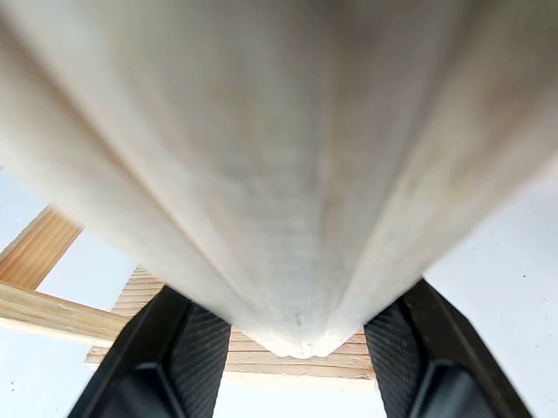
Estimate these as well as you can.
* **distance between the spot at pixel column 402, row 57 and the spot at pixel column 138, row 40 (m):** 0.038
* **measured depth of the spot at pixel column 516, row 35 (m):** 0.040
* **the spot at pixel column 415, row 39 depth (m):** 0.038
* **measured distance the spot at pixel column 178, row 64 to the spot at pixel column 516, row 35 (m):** 0.051
